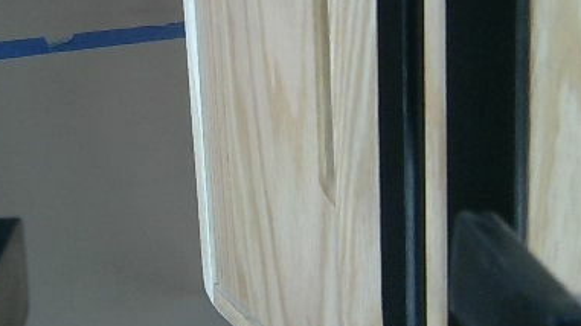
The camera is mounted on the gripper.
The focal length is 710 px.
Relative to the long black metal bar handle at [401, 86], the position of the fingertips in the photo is lower.
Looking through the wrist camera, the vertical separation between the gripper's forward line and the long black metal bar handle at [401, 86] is 2.7 centimeters up.
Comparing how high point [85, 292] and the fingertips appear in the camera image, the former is lower.
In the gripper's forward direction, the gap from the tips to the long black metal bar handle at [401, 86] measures 3.4 centimeters.
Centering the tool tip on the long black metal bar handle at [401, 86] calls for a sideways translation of 4.4 centimeters to the right.
